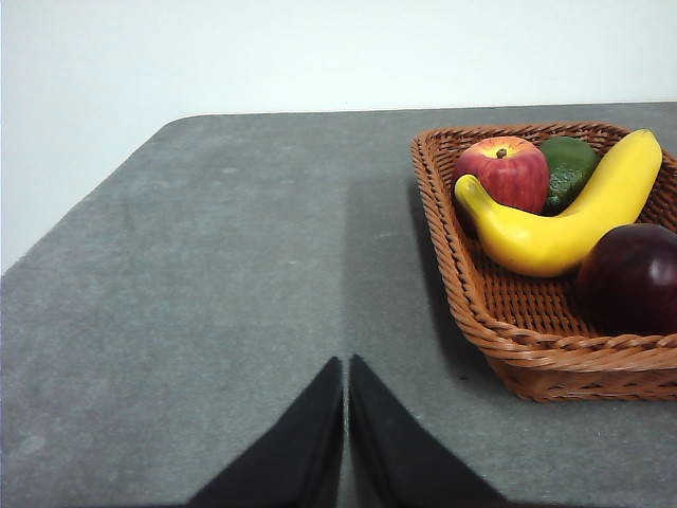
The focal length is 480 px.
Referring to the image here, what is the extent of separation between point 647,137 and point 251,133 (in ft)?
1.497

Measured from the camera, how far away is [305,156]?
0.564m

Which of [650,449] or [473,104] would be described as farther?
[473,104]

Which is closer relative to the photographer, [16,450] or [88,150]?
[16,450]

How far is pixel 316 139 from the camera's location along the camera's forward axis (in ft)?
2.002

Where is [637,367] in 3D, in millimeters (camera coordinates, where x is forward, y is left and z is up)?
(204, -123, -48)

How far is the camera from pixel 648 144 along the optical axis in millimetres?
353

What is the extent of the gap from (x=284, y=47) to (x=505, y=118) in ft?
1.031

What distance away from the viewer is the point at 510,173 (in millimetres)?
331

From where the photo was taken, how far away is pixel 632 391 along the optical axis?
24.2 cm

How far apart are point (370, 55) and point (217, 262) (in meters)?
0.418

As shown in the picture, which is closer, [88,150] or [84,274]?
[84,274]

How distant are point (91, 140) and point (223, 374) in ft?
1.954

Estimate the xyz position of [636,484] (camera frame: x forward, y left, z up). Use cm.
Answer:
(21.6, -13.0, -10.3)

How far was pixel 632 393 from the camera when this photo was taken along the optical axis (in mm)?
244

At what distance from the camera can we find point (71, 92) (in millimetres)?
688

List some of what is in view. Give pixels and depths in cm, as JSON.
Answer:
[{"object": "plum", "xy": [632, 277], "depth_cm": 24.5}, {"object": "banana", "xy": [561, 222], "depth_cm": 30.6}, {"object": "green fruit", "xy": [570, 168], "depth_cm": 36.5}, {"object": "red apple", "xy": [505, 173], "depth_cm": 33.1}, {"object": "wicker basket", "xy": [508, 329], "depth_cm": 21.1}]

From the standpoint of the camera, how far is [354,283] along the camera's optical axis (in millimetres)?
350
